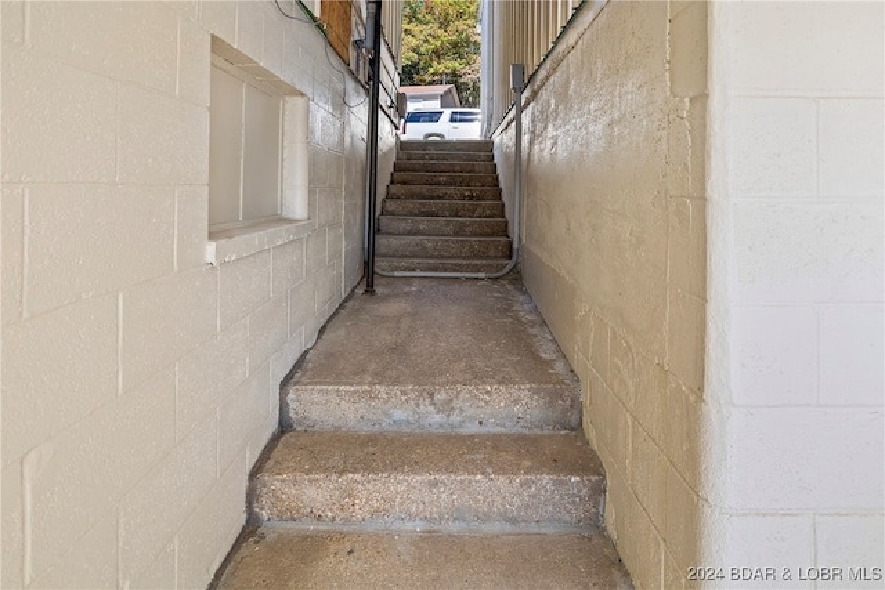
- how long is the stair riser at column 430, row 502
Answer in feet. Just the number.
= 4
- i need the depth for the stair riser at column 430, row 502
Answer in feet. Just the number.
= 9
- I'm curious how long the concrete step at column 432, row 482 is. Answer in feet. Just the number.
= 4
